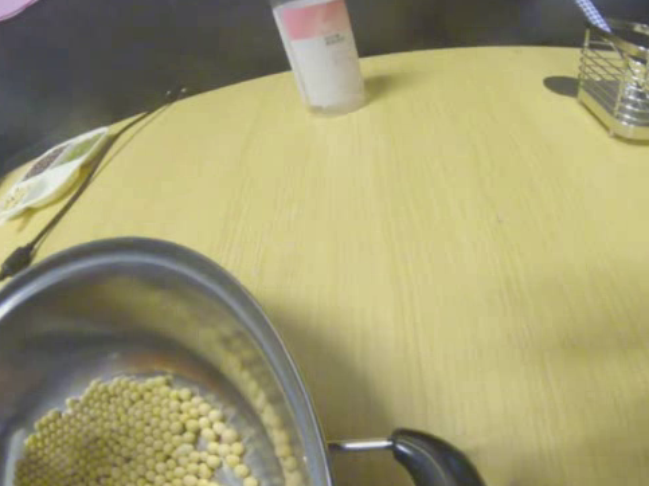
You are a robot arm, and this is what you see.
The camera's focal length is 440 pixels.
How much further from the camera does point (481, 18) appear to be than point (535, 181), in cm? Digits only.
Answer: 19.0
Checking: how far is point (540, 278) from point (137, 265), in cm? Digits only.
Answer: 20.7
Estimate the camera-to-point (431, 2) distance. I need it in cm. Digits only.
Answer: 45.8
